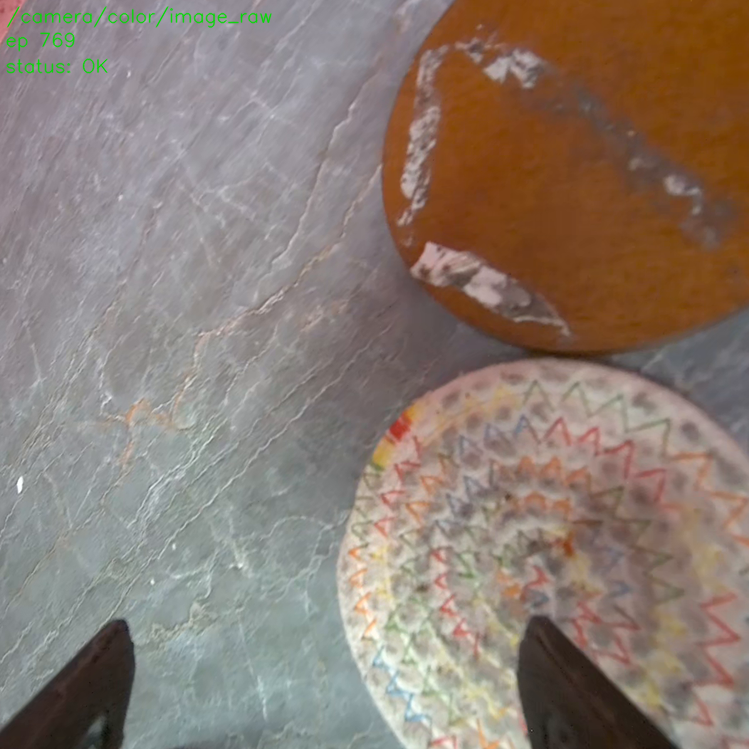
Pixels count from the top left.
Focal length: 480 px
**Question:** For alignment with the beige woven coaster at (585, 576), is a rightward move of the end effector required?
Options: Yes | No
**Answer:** Yes

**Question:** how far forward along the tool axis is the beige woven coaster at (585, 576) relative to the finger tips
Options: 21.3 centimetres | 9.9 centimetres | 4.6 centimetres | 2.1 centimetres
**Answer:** 2.1 centimetres

